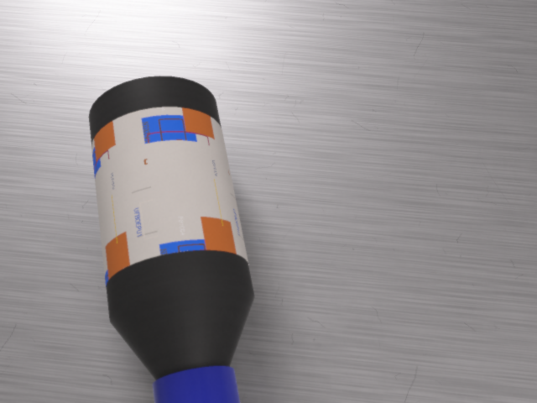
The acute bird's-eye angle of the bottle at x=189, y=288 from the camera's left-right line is 79°.
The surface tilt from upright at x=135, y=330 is 37°.
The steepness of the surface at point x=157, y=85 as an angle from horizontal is 11°.
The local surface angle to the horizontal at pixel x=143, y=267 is 20°.
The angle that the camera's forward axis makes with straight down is 25°.
